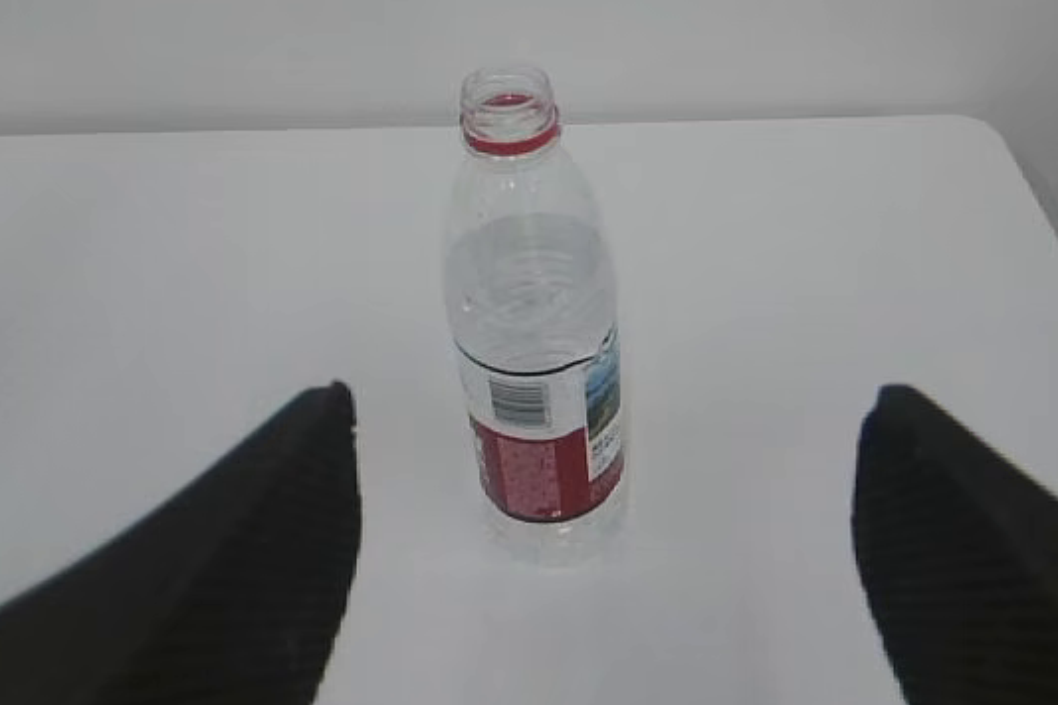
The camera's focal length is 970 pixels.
Grasp planning: width of the bottle @ column 531, row 288?
Answer:
Around 6.0 centimetres, I'd say.
What distance separates the label @ column 545, row 426 from the camera?
Answer:
Looks like 36.6 centimetres.
